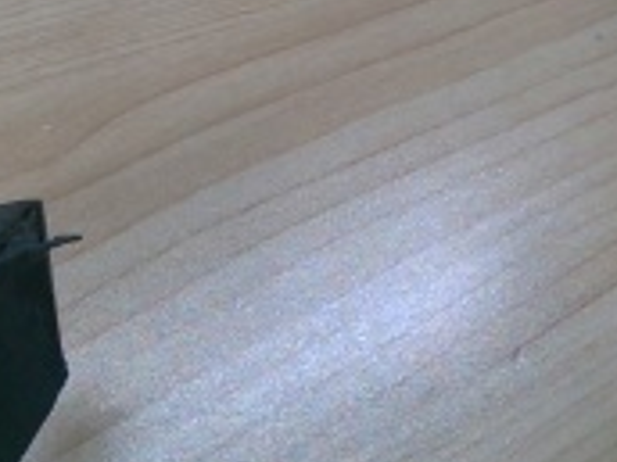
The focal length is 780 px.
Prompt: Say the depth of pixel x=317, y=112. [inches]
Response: 6.1 in.

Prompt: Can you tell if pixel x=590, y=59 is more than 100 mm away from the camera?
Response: Yep.

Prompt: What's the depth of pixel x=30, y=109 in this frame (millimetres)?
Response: 147 mm.

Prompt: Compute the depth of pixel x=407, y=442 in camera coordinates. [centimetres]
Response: 12.2 cm.

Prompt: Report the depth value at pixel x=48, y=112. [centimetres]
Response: 14.7 cm.

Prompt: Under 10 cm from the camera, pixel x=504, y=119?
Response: Nope.

